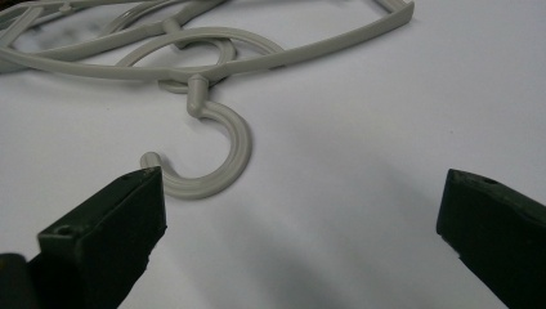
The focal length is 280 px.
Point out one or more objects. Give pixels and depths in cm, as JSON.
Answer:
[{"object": "hook", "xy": [240, 149], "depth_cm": 16.6}]

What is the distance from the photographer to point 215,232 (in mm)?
144

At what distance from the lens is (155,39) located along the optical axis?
0.783 feet

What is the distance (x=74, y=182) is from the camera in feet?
0.559

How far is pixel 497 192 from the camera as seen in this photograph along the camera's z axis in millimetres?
70

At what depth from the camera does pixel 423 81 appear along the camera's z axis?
18.3 cm

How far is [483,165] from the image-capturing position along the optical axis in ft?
0.482

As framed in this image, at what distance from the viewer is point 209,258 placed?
0.137 meters

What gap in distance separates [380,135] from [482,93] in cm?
7.2

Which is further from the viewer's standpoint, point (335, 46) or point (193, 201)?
point (335, 46)

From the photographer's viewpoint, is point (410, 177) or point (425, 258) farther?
point (410, 177)

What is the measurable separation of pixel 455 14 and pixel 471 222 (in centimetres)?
20.8

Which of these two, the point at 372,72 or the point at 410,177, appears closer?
the point at 410,177

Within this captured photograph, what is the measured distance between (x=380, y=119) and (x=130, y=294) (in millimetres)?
163

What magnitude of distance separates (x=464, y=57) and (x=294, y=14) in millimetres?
133

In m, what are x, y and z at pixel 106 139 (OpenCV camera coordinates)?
(-0.111, -0.010, 0.185)

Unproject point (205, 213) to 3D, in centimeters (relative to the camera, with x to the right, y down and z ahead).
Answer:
(-3.6, 3.2, 15.0)

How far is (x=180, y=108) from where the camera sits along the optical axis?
19.3cm
